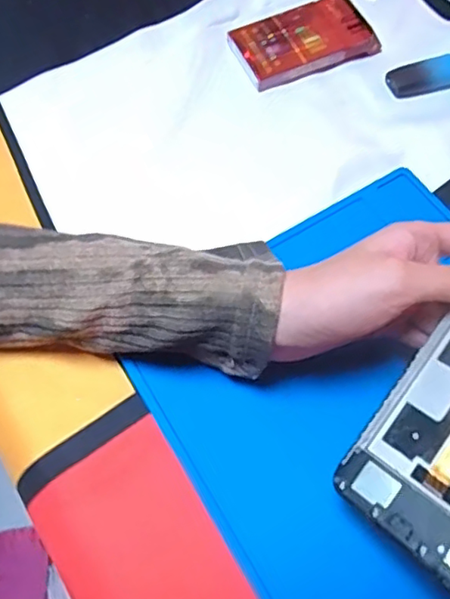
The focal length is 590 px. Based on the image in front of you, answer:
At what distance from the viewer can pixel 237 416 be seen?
33.1cm

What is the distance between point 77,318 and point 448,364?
0.583 ft

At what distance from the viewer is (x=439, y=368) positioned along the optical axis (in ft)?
0.912

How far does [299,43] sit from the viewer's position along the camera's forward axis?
16.58 inches

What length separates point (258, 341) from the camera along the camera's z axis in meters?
0.274

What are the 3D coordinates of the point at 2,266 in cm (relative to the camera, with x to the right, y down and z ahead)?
(-11.0, -1.7, 28.8)

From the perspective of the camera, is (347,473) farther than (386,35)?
No

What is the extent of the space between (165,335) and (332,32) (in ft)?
0.920

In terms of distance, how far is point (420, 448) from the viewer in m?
0.269

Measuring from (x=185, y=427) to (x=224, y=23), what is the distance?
0.312 metres

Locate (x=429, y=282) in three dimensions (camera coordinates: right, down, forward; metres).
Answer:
(0.089, -0.008, 0.259)

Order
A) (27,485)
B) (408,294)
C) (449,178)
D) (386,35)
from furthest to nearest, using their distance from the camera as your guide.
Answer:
1. (386,35)
2. (449,178)
3. (27,485)
4. (408,294)

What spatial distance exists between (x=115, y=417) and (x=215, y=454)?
0.191 ft

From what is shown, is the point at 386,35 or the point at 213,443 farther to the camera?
the point at 386,35

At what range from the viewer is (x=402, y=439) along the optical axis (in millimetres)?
273

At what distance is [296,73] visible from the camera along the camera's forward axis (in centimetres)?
42.2

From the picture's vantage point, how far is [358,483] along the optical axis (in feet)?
0.882

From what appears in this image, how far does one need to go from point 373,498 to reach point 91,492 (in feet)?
0.477

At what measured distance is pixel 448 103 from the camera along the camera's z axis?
42.1cm

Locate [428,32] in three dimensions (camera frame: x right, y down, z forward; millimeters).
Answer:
(161, -211, 447)

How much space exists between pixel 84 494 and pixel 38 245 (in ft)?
0.435

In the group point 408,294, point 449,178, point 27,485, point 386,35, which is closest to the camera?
point 408,294

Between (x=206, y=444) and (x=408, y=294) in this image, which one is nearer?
(x=408, y=294)
